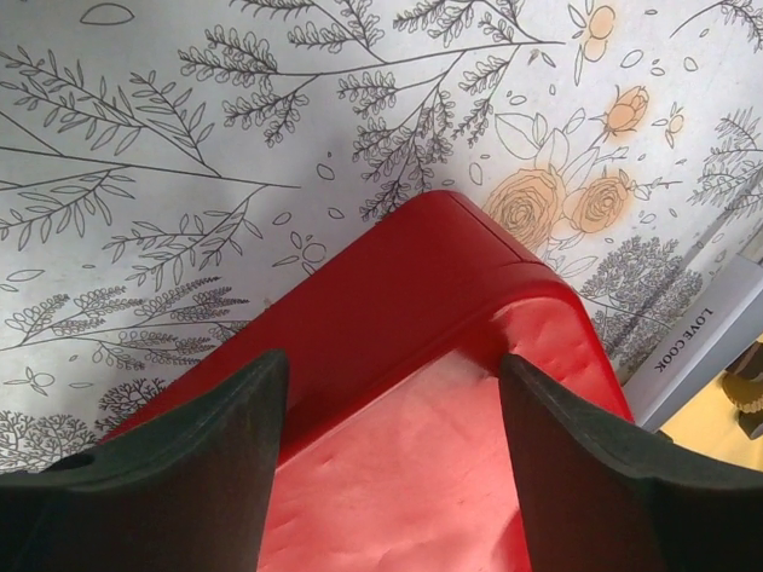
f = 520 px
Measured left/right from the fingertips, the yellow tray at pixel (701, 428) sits 229 mm right.
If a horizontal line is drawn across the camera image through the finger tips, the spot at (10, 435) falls below it.
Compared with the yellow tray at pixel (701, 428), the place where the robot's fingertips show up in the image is higher.
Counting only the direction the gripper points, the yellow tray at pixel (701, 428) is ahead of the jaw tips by 94 mm.
